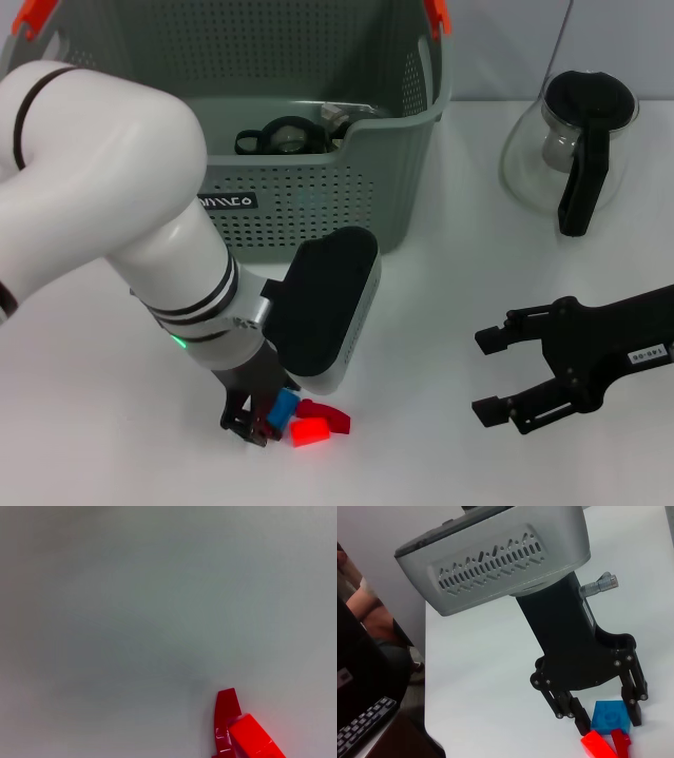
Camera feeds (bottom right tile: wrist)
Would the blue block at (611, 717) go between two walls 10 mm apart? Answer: no
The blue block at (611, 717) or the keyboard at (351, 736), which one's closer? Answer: blue block
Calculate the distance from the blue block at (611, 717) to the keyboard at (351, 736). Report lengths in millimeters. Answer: 620
